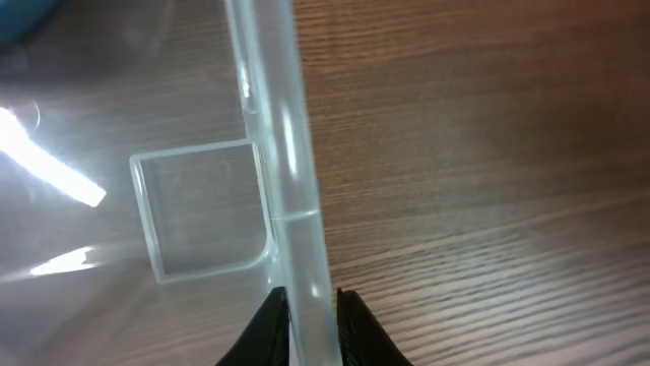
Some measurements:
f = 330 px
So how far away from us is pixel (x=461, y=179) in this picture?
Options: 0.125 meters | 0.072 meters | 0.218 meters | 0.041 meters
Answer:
0.218 meters
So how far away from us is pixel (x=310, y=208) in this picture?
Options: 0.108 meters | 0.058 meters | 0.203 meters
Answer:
0.203 meters
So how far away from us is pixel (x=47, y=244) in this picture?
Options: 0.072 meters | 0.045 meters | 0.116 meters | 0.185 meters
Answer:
0.185 meters
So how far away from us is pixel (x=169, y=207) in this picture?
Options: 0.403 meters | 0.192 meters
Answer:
0.192 meters
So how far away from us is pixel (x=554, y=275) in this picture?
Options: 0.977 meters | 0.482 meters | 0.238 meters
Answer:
0.238 meters
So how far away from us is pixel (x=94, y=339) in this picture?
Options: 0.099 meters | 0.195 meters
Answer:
0.195 meters
